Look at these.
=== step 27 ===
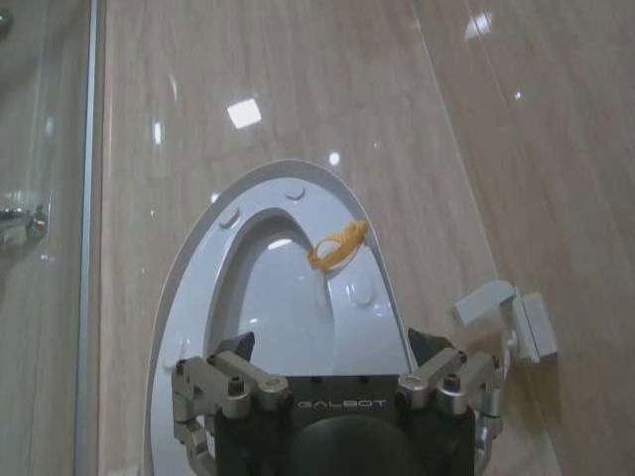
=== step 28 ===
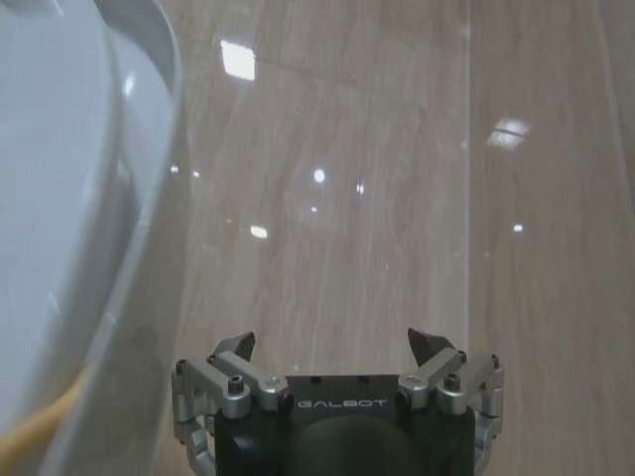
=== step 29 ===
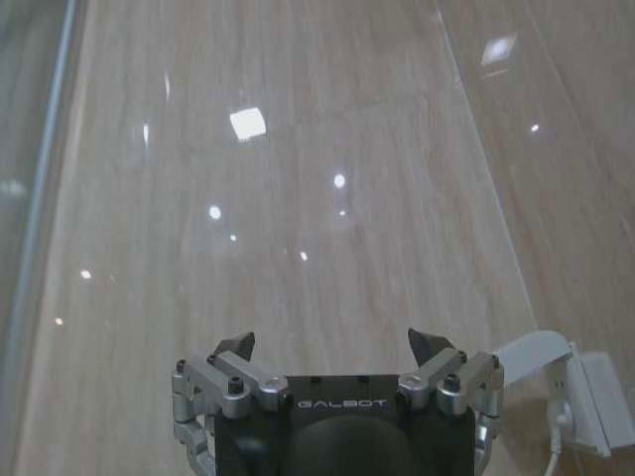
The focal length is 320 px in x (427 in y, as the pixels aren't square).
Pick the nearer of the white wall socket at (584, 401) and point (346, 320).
white wall socket at (584, 401)

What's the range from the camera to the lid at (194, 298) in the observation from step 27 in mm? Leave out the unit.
521

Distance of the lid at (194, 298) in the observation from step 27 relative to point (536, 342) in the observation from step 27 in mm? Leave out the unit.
666

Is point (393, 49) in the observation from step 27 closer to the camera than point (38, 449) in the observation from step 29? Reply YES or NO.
NO

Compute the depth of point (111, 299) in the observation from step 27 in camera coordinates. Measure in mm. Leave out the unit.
948

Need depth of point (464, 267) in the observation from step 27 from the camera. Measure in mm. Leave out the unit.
846

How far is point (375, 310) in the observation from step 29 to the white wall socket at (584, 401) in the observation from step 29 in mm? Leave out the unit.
311

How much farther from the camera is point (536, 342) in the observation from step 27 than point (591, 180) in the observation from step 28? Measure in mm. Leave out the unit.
313

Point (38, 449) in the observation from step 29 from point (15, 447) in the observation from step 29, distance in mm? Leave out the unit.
53

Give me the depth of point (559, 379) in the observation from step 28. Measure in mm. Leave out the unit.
341

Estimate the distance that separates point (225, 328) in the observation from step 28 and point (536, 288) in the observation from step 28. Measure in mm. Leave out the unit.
446

